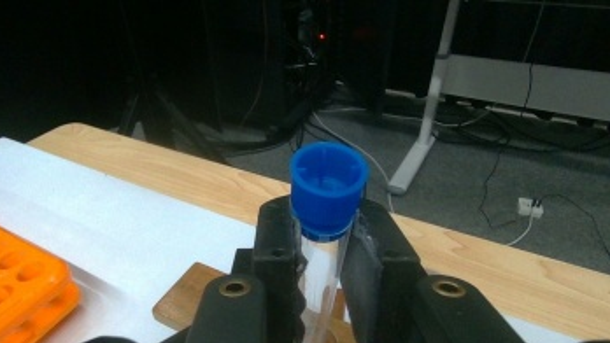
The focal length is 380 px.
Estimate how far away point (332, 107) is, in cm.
197.5
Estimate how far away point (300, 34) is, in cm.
180.7
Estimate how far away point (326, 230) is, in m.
0.071
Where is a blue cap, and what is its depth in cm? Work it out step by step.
Position in the image: (326, 165)
Opposite edges: (329, 142), (329, 240)
Span in pixels = 240 - 142 = 98 px
Physical span: about 1.9 cm
Distance = focal length * physical span / span in pixels = 380 * 1.9 / 98 = 7.4 cm
